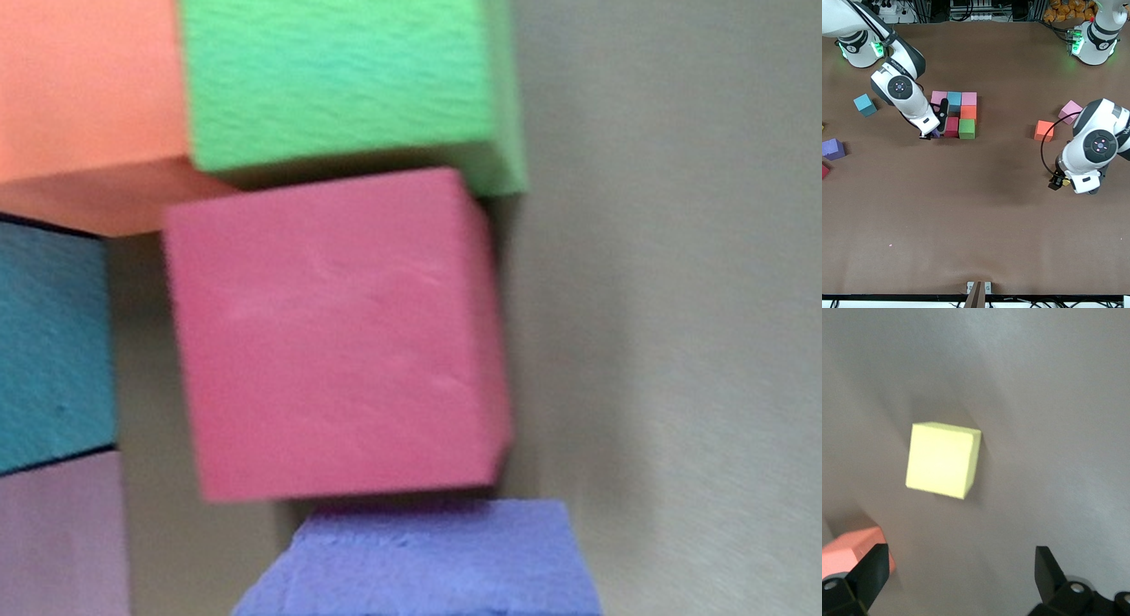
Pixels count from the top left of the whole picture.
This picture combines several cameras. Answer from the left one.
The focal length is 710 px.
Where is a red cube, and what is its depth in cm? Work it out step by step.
Pixel: (333, 327)
Edge pixels: (319, 181), (361, 495)
Apparent size = √((361 - 319)² + (495 - 181)²) = 317 px
Physical size ≈ 5.9 cm
Distance = focal length × physical size / apparent size = 710 × 5.9 / 317 = 13.2 cm
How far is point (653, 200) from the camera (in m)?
0.184
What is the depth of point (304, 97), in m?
0.130
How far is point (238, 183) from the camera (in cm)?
14.2
